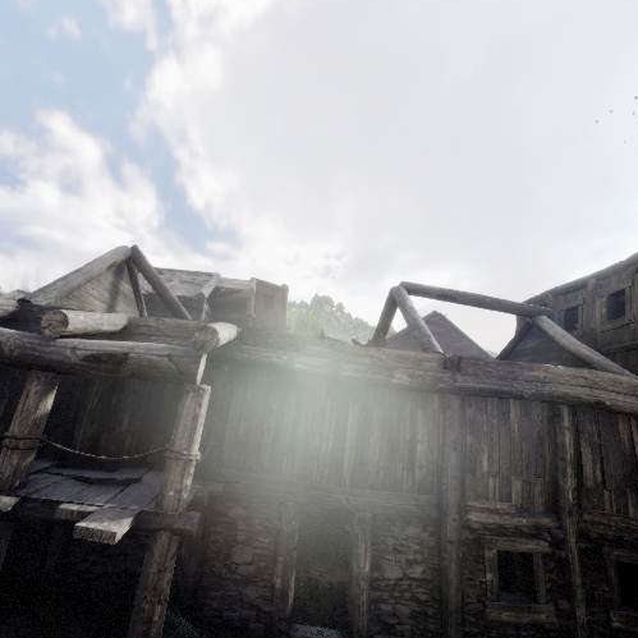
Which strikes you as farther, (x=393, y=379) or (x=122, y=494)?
(x=393, y=379)

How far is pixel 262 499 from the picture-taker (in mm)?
7685

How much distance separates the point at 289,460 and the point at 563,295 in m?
14.1

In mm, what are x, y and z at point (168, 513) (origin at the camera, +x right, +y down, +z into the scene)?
(-2073, 2672, 5401)

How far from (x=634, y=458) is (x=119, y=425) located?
10552 millimetres

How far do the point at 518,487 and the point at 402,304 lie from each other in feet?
19.5

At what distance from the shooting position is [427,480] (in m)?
8.08

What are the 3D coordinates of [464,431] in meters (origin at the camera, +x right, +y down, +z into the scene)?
(2.99, 2.34, 8.41)

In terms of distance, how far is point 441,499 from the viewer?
313 inches

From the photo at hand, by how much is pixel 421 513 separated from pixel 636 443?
4.84 m

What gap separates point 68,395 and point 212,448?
3.06 meters

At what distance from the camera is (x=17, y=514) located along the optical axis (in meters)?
5.28

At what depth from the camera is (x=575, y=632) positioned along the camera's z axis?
24.7ft

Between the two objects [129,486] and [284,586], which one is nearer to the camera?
[129,486]

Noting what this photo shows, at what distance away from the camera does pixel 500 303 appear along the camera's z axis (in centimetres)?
1399

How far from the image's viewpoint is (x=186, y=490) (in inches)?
222

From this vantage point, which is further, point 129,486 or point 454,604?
point 454,604

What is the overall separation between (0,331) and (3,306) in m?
2.26

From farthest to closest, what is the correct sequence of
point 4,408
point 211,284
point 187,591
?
point 211,284
point 4,408
point 187,591

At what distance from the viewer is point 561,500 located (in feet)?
26.8

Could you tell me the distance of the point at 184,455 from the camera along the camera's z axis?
5676mm

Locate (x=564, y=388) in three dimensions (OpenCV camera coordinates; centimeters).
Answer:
(520, 150, 880)

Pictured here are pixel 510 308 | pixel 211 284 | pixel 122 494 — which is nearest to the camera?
pixel 122 494
